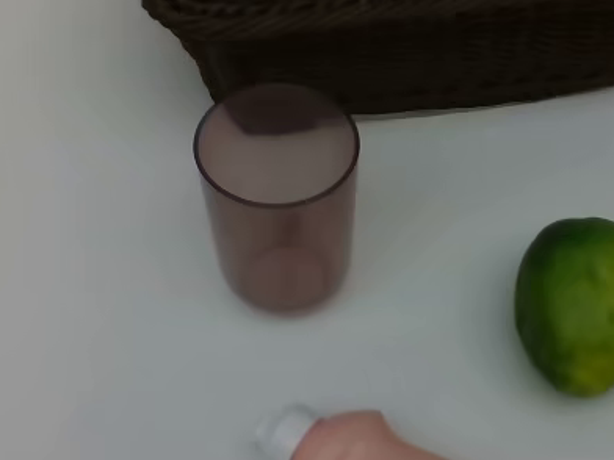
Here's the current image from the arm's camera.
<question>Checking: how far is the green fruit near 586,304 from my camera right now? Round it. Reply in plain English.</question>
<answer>Looks like 40 centimetres.</answer>
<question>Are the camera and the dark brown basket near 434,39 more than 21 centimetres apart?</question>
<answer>yes</answer>
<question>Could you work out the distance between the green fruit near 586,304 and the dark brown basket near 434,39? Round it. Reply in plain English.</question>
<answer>16 centimetres</answer>
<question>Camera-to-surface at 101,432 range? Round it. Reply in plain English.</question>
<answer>43 centimetres, roughly.</answer>
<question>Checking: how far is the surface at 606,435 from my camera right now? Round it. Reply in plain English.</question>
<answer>42 centimetres.</answer>
